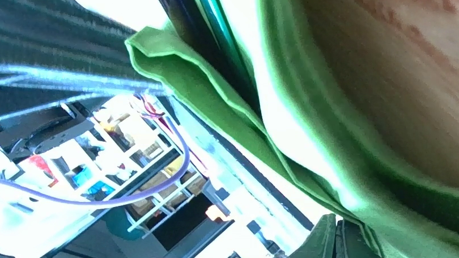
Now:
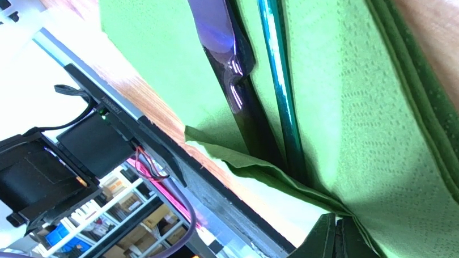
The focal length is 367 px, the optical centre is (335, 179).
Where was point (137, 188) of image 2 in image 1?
[159, 136]
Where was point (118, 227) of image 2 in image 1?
[140, 172]
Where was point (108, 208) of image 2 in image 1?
[131, 154]
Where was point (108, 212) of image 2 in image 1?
[131, 158]
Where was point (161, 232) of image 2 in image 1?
[182, 181]
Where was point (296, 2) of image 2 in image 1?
out of view
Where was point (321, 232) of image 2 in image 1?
on the gripper
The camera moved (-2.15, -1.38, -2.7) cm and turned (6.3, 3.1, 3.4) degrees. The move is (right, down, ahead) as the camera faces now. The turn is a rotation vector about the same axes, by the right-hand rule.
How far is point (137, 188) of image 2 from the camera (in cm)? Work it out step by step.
Match in image 1: (159, 136)
Lens distortion: small
With the camera's turn undone = (159, 136) rotated by (-6.3, -3.1, -3.4) degrees = (134, 187)
Disparity in x = 134 - 137 = -3 px, too small to triangulate
Estimated depth ≈ 421.2 cm
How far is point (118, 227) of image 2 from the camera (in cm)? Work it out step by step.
Match in image 1: (140, 172)
Lens distortion: small
With the camera's turn undone = (140, 172) rotated by (-6.3, -3.1, -3.4) degrees = (114, 225)
Disparity in x = 114 - 118 = -4 px, too small to triangulate
Estimated depth ≈ 415.0 cm
